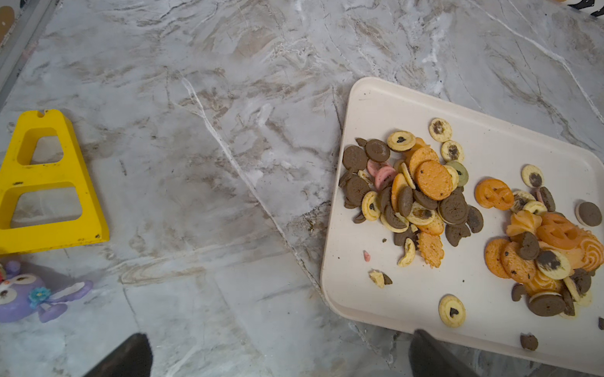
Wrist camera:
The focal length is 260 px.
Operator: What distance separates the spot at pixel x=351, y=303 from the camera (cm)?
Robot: 26.6 centimeters
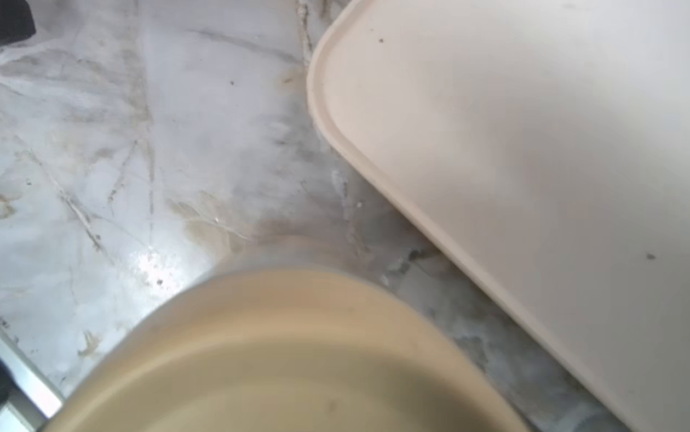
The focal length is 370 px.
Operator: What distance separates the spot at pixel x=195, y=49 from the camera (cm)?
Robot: 16.5 centimeters
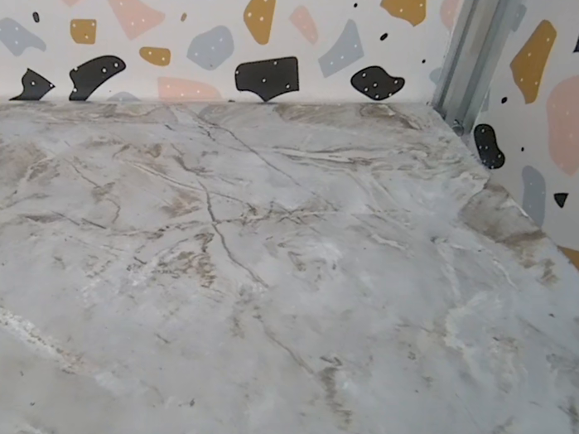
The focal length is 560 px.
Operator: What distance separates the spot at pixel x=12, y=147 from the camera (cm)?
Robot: 35.4 centimeters
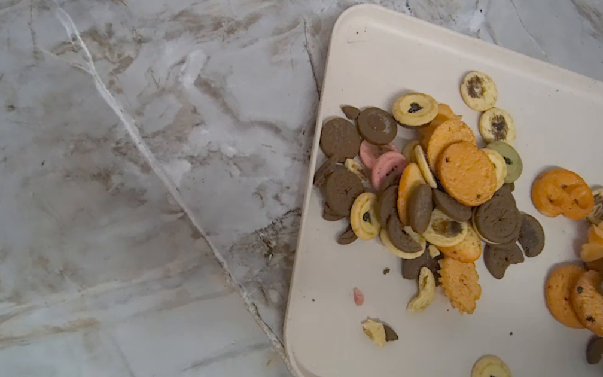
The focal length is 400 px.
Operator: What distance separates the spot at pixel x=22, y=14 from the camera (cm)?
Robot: 25.0 centimeters
